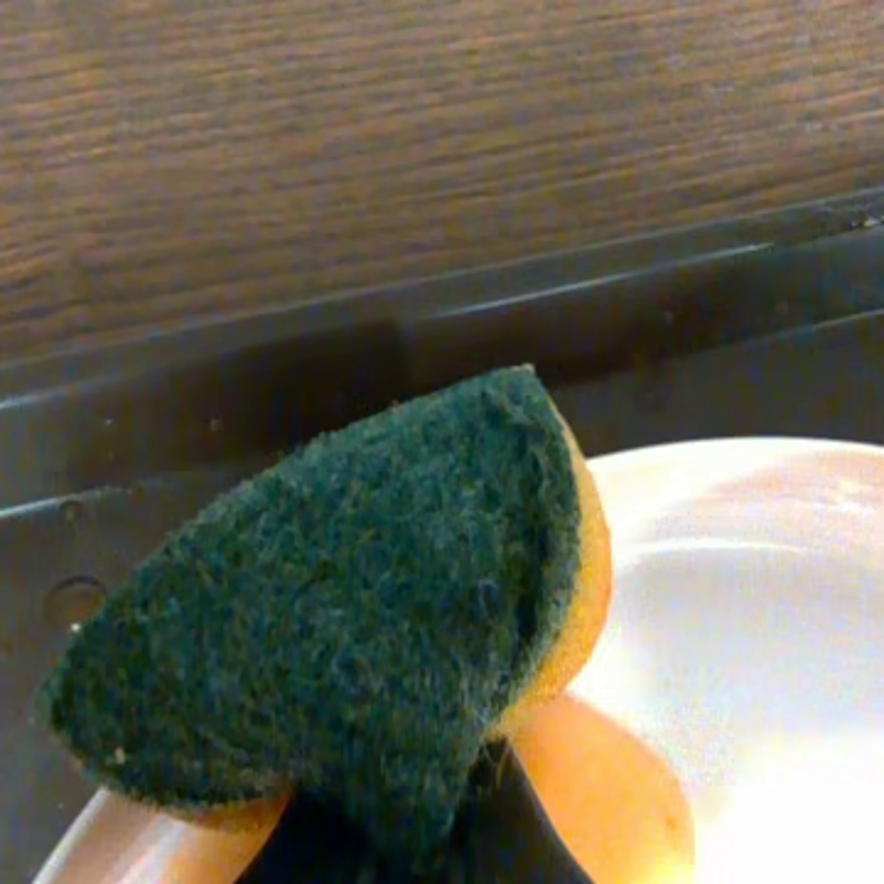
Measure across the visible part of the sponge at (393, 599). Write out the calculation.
Actual size ~ 5.2 cm
Opposite edges: (189, 814), (562, 423)
Size in pixels = sqrt((562 - 189)**2 + (814 - 423)**2) = 540 px
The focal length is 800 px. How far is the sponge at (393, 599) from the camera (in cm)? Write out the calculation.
Depth = focal length * actual size / size in pixels = 800 * 5.2 / 540 = 7.7 cm
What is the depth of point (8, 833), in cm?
9.8
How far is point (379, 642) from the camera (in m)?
0.070
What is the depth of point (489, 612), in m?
0.071
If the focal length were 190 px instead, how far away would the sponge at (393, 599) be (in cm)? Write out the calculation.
Depth = focal length * actual size / size in pixels = 190 * 5.2 / 540 = 1.8 cm
